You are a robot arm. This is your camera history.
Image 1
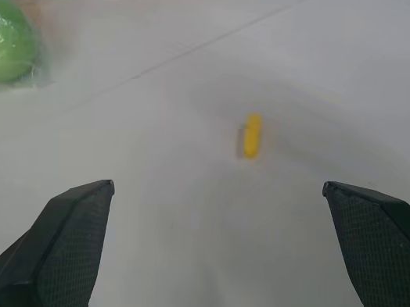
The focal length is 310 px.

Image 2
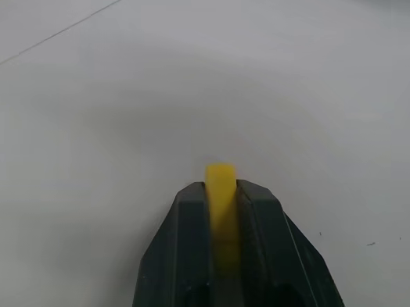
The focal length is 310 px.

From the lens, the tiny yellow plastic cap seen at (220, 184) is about 3.5 inches away.
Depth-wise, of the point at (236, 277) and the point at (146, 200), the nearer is the point at (236, 277).
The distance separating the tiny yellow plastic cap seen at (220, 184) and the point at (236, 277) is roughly 1.0 inches.
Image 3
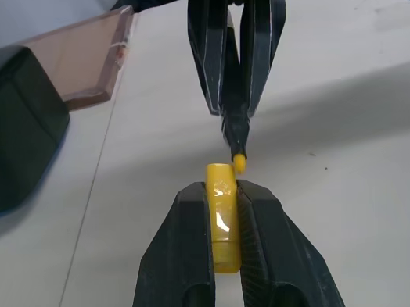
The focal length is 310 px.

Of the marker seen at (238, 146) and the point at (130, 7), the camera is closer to the marker seen at (238, 146).
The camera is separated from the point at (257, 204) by 3.1 inches.
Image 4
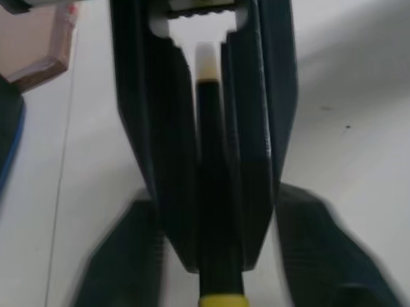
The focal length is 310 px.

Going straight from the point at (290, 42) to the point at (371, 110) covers 5.8 inches.
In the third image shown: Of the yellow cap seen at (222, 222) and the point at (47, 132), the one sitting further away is the point at (47, 132).
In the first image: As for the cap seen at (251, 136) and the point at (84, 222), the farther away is the cap seen at (251, 136).
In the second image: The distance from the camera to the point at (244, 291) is 2.9 inches.
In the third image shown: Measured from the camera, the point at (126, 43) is 21.1 inches away.
